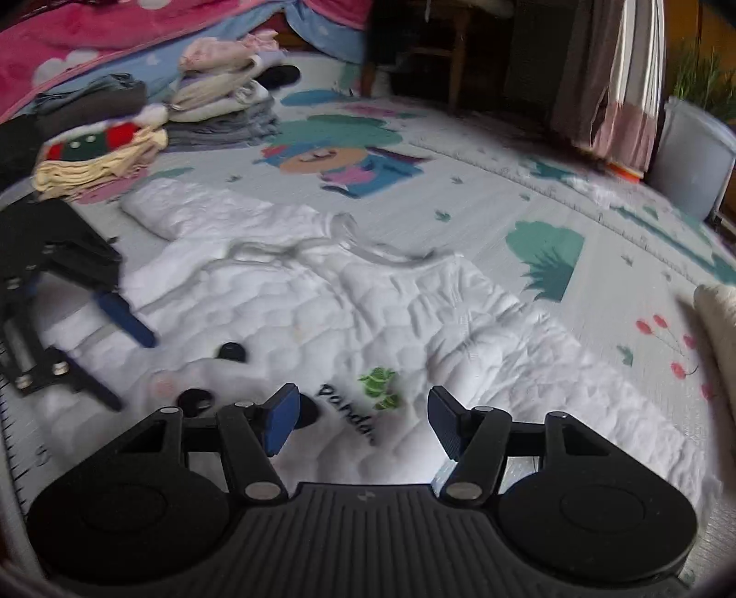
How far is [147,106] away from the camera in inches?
18.08

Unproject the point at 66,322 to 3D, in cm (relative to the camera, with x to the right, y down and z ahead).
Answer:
(-26.2, 1.2, 22.4)

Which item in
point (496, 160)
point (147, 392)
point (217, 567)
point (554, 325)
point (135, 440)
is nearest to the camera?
point (217, 567)

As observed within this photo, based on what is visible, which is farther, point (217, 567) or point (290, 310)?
point (290, 310)

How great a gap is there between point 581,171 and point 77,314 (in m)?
1.016

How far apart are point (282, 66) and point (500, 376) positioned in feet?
2.129

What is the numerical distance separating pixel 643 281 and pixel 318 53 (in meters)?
1.169

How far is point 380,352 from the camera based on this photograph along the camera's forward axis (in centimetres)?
23.5

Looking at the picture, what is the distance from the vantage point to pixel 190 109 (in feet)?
1.636

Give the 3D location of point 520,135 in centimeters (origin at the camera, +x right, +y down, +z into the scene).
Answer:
(48.4, -52.0, 85.8)

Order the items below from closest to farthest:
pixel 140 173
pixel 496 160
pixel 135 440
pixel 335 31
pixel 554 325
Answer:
pixel 135 440 → pixel 554 325 → pixel 140 173 → pixel 496 160 → pixel 335 31

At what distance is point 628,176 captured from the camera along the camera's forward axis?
802 millimetres

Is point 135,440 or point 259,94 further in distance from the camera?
point 259,94

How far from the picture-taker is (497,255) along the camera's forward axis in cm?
35.2

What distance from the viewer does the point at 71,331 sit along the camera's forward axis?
21.7 centimetres

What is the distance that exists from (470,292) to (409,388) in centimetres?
11.9

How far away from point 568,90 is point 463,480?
1080mm

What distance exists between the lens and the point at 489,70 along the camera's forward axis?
1.103 metres

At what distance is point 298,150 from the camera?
0.569 metres

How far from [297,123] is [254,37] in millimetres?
296

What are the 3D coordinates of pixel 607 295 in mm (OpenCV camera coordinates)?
(286, -16, 320)

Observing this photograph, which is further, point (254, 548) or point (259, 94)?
point (259, 94)

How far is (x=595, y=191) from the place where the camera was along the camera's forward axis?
1.969 feet
